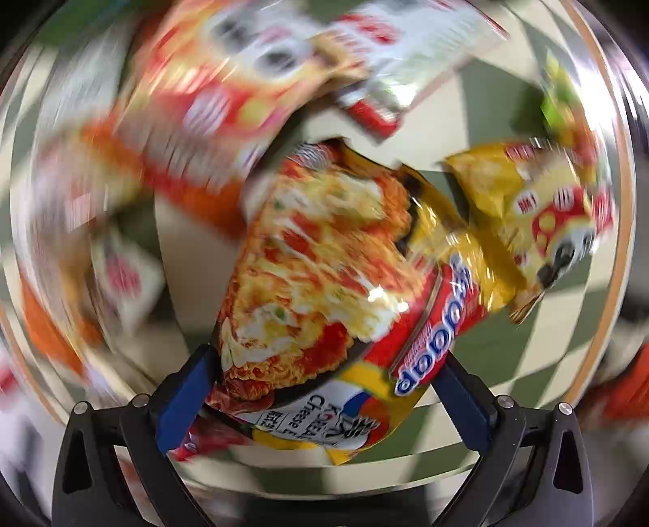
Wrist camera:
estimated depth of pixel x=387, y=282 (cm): 7.3
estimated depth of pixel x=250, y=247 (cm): 7.6
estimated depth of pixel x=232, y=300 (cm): 7.8
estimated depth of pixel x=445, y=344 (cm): 8.2
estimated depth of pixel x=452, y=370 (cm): 8.5
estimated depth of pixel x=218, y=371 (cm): 9.9
